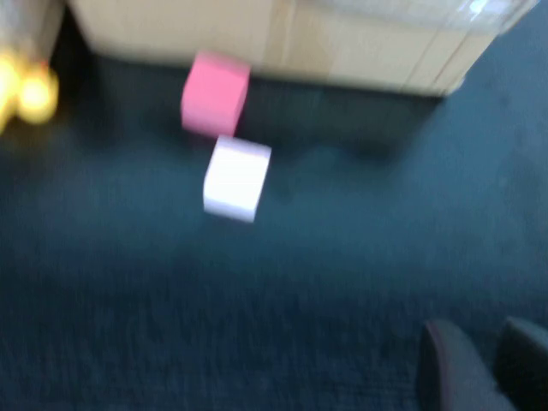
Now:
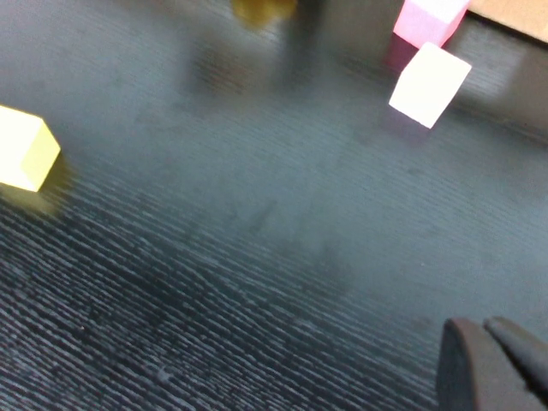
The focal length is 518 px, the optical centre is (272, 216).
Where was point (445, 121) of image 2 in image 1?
[264, 208]
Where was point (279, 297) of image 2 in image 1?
out of view
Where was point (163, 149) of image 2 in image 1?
out of view
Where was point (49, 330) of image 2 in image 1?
out of view
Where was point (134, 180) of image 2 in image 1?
out of view
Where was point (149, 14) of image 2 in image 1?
out of view
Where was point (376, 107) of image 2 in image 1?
[191, 219]
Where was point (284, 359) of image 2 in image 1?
out of view
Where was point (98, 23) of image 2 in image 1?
out of view
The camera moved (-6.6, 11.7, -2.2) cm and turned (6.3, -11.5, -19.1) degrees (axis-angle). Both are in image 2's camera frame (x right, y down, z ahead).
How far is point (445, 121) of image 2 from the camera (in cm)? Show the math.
Same point in image 1: (264, 208)
Lens distortion: small
With the camera's turn undone = (264, 208) rotated by (-6.3, 11.5, 19.1) degrees = (361, 280)
Shift in y = 280 - 121 = 159 px
Pixels from centre = 280 - 216 = 64 px
Depth = (focal length * move down - pixels from centre * move ahead) / shift = (518 * 11.7 - 64 * (-2.2)) / 159 = (6060.6 - (-140.8)) / 159 = 6201.4 / 159 = 39.0 cm
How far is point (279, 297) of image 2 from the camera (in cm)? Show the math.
Same point in image 1: out of view, so can't triangulate
Estimated depth ≈ 32.4 cm
